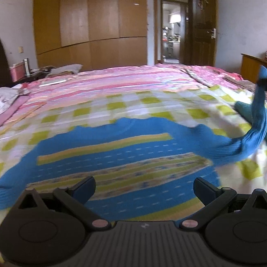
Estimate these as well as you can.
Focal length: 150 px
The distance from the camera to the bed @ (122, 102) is 0.488 metres.
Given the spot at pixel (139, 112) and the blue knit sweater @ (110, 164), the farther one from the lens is the spot at pixel (139, 112).
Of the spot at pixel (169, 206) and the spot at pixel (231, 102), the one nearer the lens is the spot at pixel (169, 206).
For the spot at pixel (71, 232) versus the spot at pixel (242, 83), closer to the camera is the spot at pixel (71, 232).
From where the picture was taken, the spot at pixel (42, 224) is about 0.050 metres away.
